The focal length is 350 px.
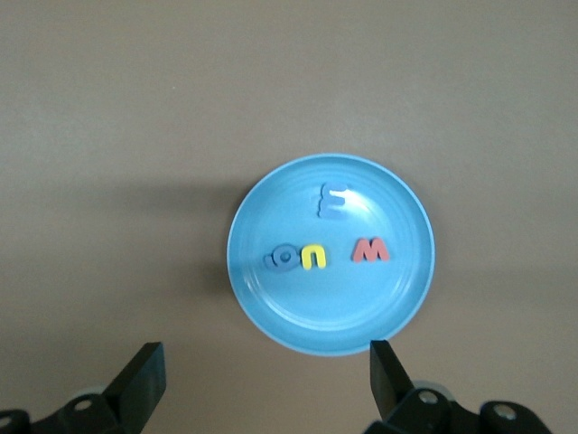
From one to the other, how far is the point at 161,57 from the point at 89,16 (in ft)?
0.257

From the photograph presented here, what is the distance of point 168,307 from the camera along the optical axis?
14.67 inches

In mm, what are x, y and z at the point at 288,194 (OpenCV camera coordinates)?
(-3, -23, 344)

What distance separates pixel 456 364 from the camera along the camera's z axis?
367 millimetres

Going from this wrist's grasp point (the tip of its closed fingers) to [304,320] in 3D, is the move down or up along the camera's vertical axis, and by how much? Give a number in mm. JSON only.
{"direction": "down", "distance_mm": 45}

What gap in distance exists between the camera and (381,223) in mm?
345

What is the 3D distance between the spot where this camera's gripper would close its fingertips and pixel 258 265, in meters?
0.191

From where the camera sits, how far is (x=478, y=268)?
35.2 centimetres

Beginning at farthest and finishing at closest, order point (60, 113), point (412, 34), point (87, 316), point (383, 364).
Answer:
point (87, 316), point (60, 113), point (412, 34), point (383, 364)

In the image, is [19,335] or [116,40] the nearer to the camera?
[116,40]

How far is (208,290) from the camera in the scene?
36.8 cm

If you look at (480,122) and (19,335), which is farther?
(19,335)

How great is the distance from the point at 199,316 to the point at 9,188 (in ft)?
0.784

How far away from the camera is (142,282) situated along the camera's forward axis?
1.214 feet

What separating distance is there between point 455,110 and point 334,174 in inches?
5.14

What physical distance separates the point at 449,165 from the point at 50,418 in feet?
1.133

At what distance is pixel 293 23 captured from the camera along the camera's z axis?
328mm

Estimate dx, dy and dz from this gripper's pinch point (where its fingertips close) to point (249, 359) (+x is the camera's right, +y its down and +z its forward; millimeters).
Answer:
(-34, 92, 213)

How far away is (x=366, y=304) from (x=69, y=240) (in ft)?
1.043

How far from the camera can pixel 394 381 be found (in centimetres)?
11.5

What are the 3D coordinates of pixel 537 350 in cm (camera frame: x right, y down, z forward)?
(25.7, 13.7, 36.0)

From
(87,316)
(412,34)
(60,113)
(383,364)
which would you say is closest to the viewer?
(383,364)

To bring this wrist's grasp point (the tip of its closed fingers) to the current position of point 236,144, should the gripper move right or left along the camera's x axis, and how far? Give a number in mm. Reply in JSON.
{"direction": "left", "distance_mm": 44}

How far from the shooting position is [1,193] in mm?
362

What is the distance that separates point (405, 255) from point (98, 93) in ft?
1.125

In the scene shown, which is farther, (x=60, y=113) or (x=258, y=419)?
(x=258, y=419)

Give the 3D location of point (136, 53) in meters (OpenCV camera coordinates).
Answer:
(-0.150, -0.160, 0.337)
